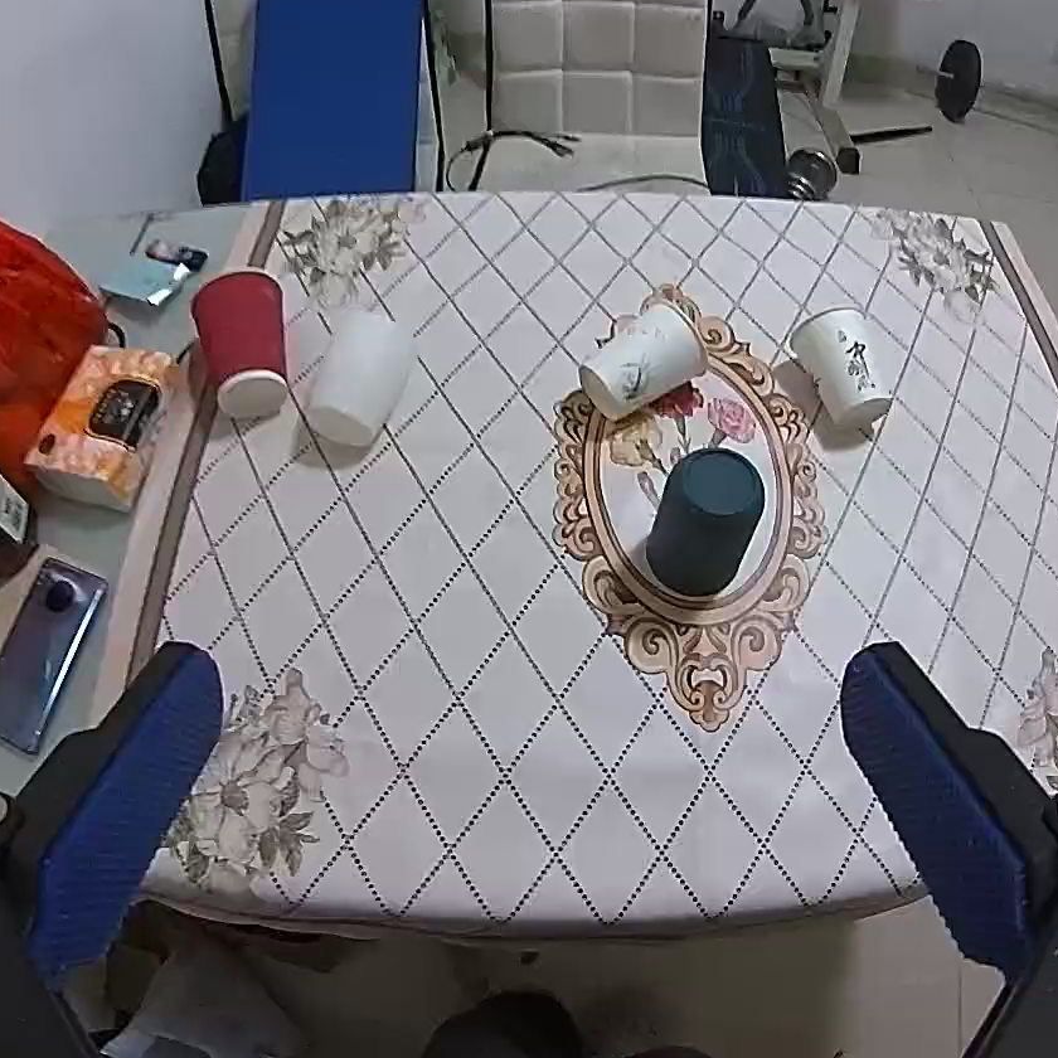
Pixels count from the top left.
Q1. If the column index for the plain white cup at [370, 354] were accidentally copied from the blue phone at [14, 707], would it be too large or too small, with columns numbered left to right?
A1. Too small

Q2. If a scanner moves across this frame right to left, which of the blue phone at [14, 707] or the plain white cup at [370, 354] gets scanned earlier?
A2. The plain white cup

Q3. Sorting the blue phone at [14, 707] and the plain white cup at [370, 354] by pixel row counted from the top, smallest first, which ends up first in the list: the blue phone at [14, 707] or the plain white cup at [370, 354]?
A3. The plain white cup

